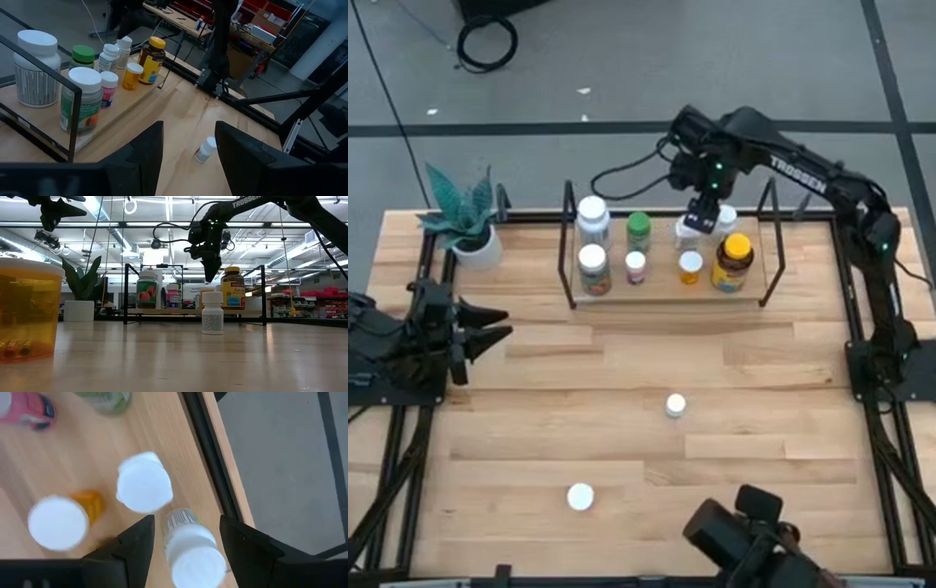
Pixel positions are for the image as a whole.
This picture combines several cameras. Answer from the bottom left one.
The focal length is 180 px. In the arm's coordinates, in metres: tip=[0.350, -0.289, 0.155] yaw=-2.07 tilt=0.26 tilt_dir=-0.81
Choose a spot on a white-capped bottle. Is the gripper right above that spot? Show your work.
White-capped bottle: pixel (193, 550)
Going straight down, the gripper lands at: (174, 496)
Offset right in the picture ≈ 0.005 m
Offset up in the picture ≈ -0.028 m
Picture right, in the arm's axes = (cos(yaw), sin(yaw)) = (cos(-2.07), sin(-2.07)) = (-0.479, -0.878)
Picture up, in the arm's axes = (-sin(yaw), cos(yaw)) = (0.878, -0.479)
Move = offset right * picture right + offset up * picture up = 0.005 * (-0.479, -0.878) + (-0.028) * (0.878, -0.479) = (-0.027, 0.009) m
New position = tip + move = (0.350, -0.289) + (-0.027, 0.009) = (0.323, -0.280) m
Length of the move = sqrt((-0.027)^2 + 0.009^2) = 0.028 m
Lined up (within 0.02 m)? 0.028 >= 0.02, so no
